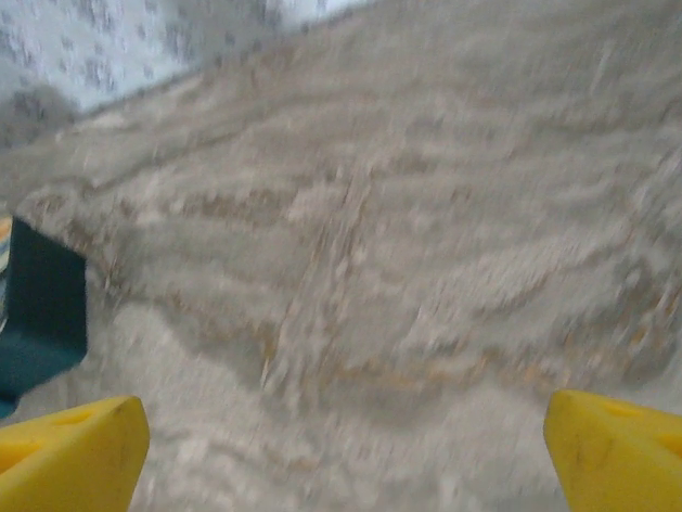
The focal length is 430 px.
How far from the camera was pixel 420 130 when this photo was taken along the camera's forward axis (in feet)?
1.147

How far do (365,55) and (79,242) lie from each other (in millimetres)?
346

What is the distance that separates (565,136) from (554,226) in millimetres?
76

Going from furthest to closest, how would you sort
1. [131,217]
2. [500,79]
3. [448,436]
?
1. [131,217]
2. [500,79]
3. [448,436]

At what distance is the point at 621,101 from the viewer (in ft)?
0.980

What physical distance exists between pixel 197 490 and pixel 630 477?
27.5cm

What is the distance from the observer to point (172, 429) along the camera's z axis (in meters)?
0.301

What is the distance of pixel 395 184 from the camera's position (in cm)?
33.3

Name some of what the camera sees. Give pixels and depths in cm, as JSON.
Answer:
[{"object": "box", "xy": [37, 320], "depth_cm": 32.8}]

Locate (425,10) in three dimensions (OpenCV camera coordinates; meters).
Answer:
(0.083, -0.241, 0.410)

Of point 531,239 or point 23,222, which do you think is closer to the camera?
point 531,239

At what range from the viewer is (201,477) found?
27.8 centimetres

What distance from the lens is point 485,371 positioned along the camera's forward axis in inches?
9.75

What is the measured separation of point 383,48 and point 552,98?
0.552 ft

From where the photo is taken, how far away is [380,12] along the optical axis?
0.431 metres

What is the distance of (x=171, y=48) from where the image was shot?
0.486m

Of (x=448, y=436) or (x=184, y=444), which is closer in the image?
(x=448, y=436)

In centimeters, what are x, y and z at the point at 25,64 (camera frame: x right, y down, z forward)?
(-36.9, -22.4, 49.0)
